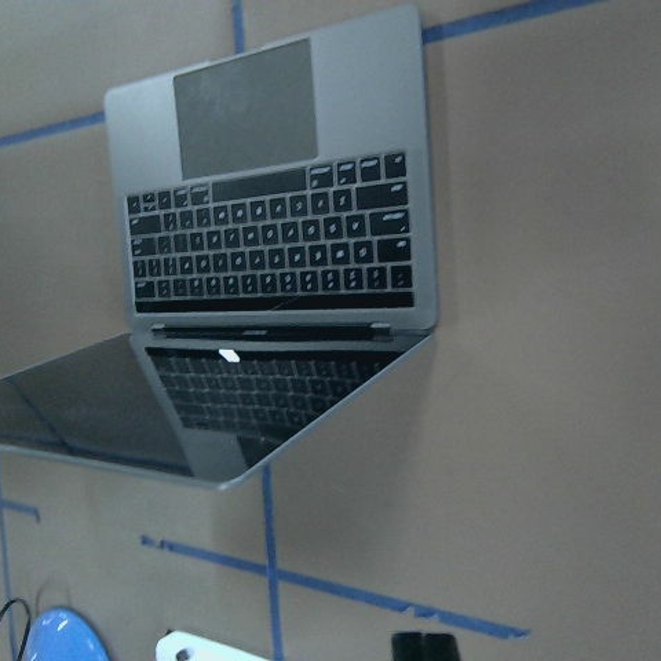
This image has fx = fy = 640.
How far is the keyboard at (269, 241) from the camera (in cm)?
48.0
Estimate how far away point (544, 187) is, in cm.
38.3
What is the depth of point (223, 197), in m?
0.501
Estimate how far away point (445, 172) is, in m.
0.414
